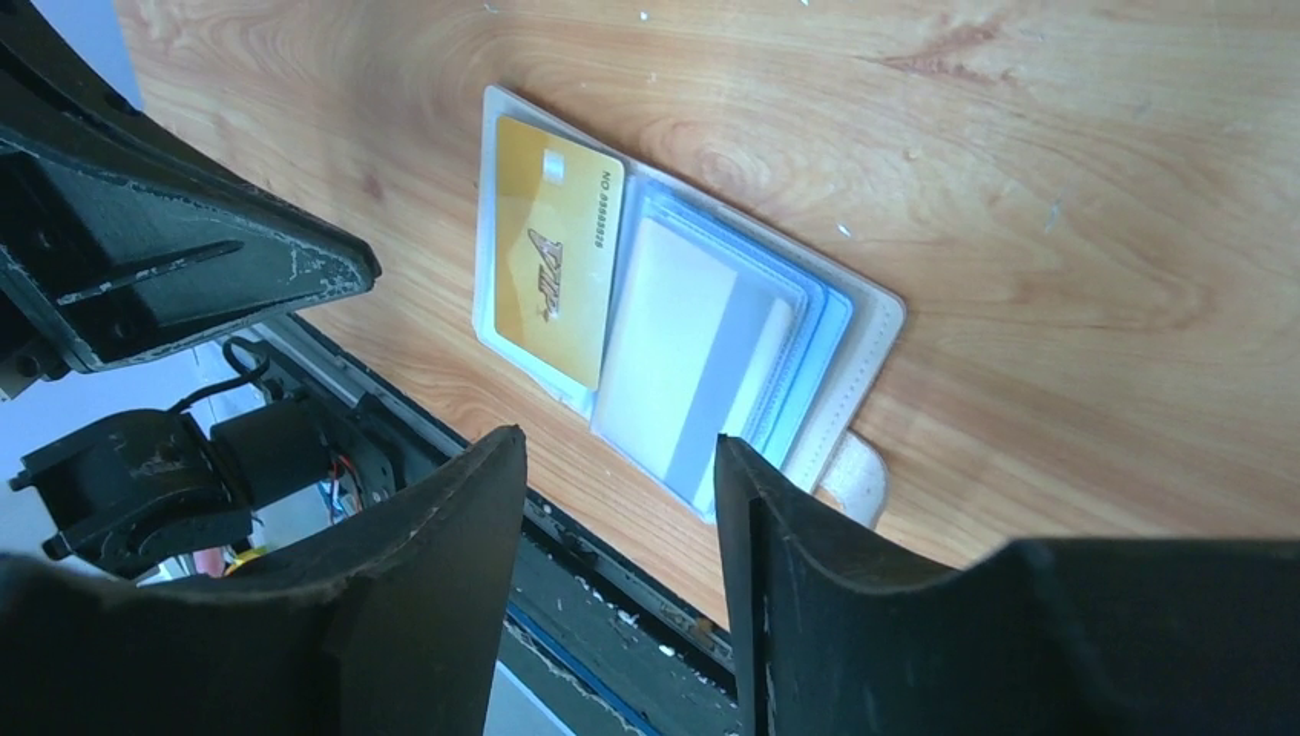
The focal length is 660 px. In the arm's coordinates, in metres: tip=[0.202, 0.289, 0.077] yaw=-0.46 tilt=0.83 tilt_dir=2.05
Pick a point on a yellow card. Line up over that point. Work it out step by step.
Yellow card: at (557, 180)
Going straight down, the gripper lands at: (749, 368)
Error right in the image ≈ -0.072 m
Error up in the image ≈ 0.045 m
Image right, in the arm's axes = (cos(yaw), sin(yaw)) = (cos(-0.46), sin(-0.46)) = (0.896, -0.444)
Image up, in the arm's axes = (-sin(yaw), cos(yaw)) = (0.444, 0.896)
Move = error right × image right + error up × image up = -0.072 × (0.896, -0.444) + 0.045 × (0.444, 0.896) = (-0.045, 0.072) m
Target = tip + move = (0.202, 0.289) + (-0.045, 0.072) = (0.157, 0.361) m
Distance to move = √((-0.045)² + 0.072²) = 0.085 m
Lined up before the move (within 0.02 m)? 0.085 ≥ 0.02, so no
